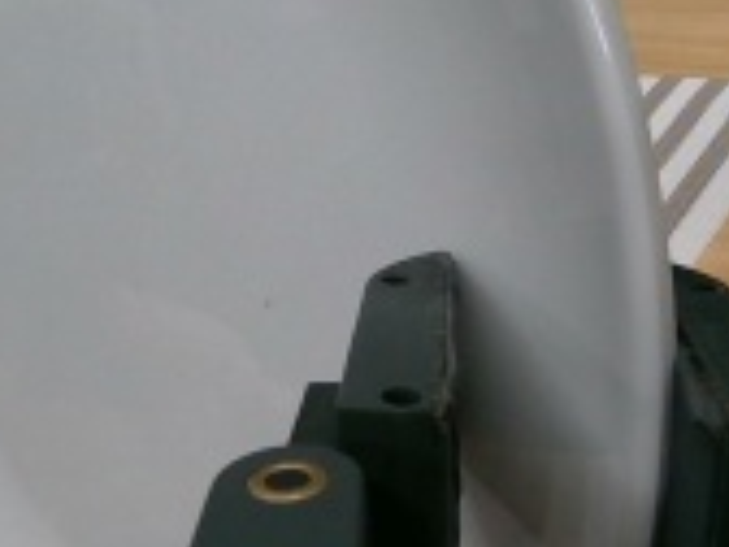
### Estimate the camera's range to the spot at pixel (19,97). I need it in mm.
roughly 174 millimeters

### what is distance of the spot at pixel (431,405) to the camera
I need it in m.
roughly 0.070 meters

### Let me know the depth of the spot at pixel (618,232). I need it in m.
roughly 0.078 meters

